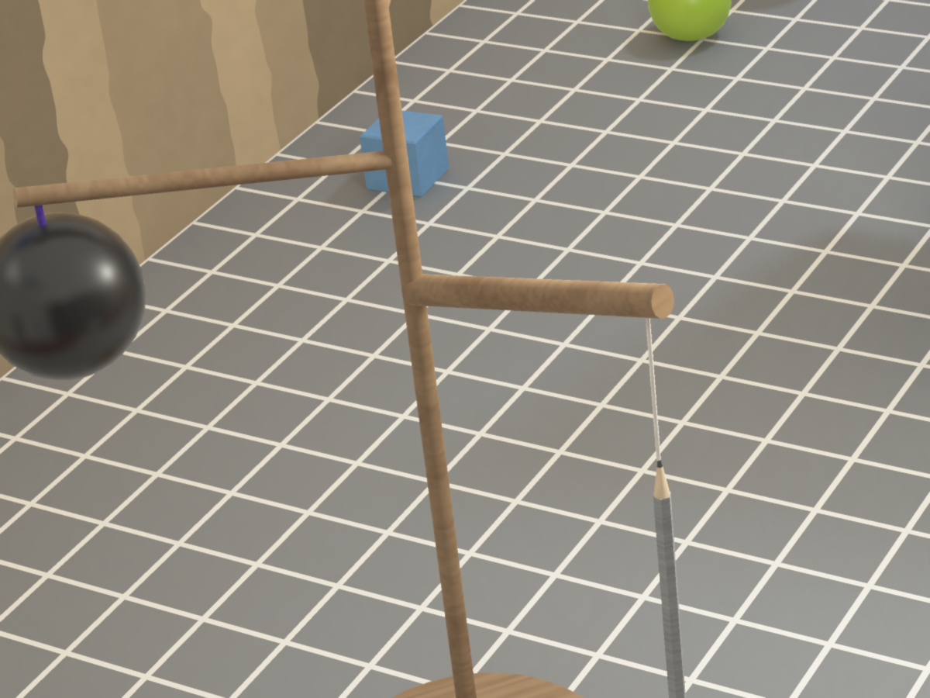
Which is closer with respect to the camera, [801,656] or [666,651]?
[666,651]

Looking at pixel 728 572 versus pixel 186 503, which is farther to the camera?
pixel 186 503

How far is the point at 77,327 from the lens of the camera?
101.0 centimetres

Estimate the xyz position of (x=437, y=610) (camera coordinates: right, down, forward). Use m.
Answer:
(-0.014, 0.135, 1.351)

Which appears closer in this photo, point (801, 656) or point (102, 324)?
point (102, 324)

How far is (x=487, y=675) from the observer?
1.279 metres

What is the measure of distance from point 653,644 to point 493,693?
3.66 inches

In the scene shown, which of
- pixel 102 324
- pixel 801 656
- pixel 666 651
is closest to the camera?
pixel 102 324

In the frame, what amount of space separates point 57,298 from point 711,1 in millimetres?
955

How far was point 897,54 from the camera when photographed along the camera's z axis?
1851 mm

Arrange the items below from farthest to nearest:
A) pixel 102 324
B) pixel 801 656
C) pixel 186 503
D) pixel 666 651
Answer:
pixel 186 503 > pixel 801 656 > pixel 666 651 > pixel 102 324

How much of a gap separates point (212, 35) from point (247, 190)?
0.370ft

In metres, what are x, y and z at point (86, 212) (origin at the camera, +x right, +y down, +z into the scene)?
(-0.238, -0.086, 1.641)

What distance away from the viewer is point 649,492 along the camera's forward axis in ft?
4.665

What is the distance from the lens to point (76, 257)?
1.010 meters

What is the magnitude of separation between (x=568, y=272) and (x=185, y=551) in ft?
1.127

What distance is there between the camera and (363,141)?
5.696 ft

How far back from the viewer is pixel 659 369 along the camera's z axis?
1.528 metres

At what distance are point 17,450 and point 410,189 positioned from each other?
53.2cm

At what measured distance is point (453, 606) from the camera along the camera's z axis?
1172 mm

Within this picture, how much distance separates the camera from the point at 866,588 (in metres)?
1.330

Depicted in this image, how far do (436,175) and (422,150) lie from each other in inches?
1.18

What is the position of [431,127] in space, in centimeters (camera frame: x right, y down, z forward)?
(-2.2, -14.7, 173.7)
